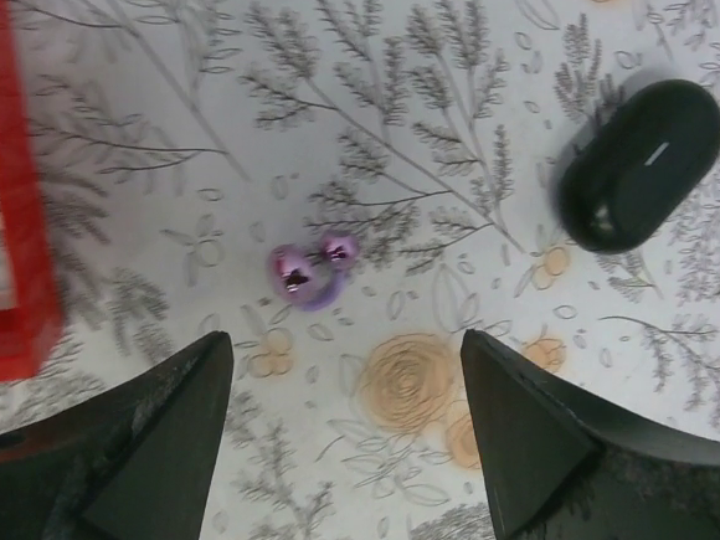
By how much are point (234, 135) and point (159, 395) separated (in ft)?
0.291

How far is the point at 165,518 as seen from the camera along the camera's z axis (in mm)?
94

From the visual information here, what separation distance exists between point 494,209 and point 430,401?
0.074 m

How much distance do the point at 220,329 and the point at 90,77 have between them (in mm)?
81

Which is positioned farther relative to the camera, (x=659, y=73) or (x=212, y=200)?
(x=659, y=73)

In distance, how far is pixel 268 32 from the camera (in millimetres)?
155

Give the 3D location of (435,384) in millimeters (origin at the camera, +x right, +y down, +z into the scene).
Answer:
(28, 42, 198)

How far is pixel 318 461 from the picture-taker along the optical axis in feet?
0.626

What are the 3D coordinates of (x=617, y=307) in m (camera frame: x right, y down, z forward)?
(0.103, 0.015, 0.216)

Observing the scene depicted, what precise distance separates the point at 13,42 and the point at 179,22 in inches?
1.66

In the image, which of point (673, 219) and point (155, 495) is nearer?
point (155, 495)

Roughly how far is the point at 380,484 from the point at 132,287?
11.5 cm

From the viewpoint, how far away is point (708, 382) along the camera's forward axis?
0.793 feet

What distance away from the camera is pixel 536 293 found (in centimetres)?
20.3

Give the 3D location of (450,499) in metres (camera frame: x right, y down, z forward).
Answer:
(0.036, 0.091, 0.212)

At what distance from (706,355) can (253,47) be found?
0.226m

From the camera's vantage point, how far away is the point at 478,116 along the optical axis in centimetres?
18.1

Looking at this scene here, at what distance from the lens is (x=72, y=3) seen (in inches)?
5.49

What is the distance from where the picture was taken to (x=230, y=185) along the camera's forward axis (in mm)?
162

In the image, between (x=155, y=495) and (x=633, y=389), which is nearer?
(x=155, y=495)

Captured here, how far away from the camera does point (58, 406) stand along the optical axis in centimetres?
16.0

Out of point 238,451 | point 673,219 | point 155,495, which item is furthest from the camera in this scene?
point 673,219

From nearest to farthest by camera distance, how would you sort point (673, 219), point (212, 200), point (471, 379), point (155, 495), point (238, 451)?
point (155, 495) → point (471, 379) → point (212, 200) → point (238, 451) → point (673, 219)
